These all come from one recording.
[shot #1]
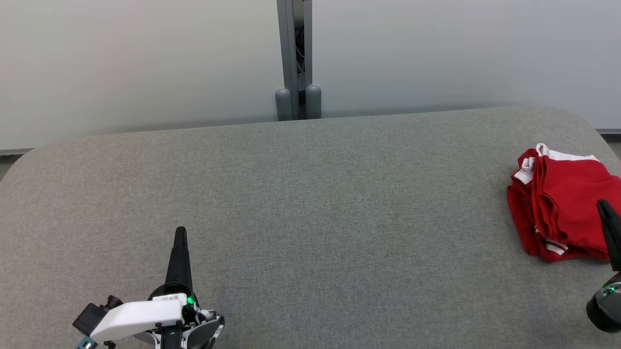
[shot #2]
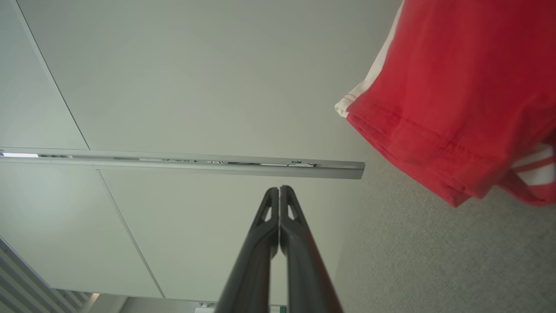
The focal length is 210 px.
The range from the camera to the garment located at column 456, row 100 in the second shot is 11.7 cm.
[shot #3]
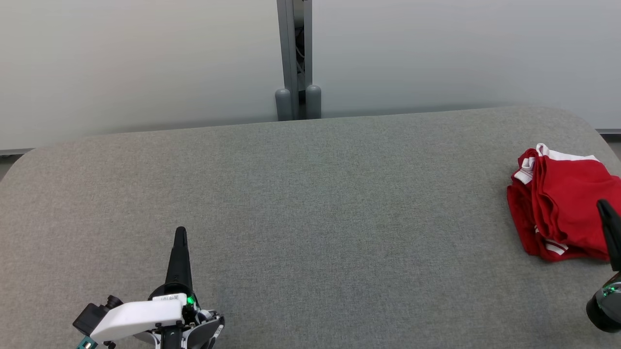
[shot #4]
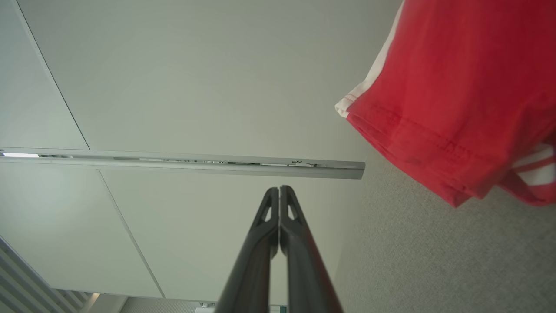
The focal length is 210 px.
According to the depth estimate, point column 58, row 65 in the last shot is 63.7 cm from the camera.
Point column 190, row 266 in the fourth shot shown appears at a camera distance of 114.2 cm.
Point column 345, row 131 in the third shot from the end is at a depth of 69.6 cm.
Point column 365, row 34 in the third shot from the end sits 54.7 cm from the camera.
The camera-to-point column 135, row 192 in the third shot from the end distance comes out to 88.4 cm.
